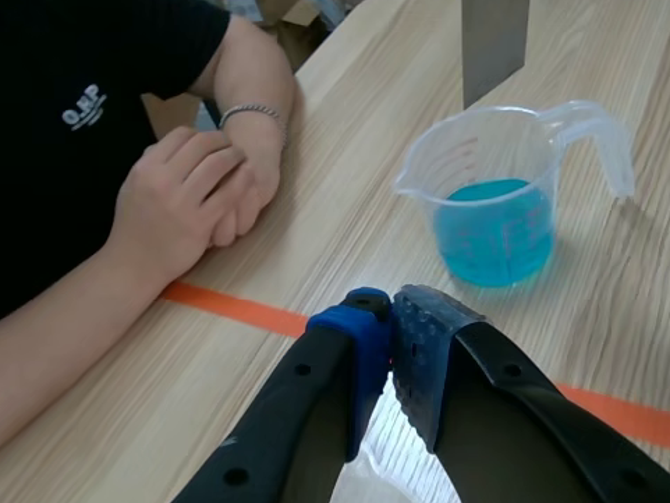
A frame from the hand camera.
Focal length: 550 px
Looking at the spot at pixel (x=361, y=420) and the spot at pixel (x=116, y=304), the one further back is the spot at pixel (x=116, y=304).
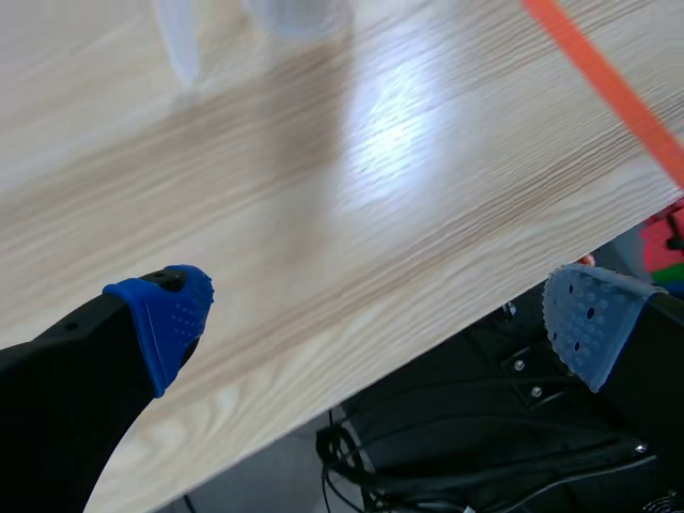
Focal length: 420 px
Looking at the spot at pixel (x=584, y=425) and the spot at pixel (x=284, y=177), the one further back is the spot at pixel (x=584, y=425).
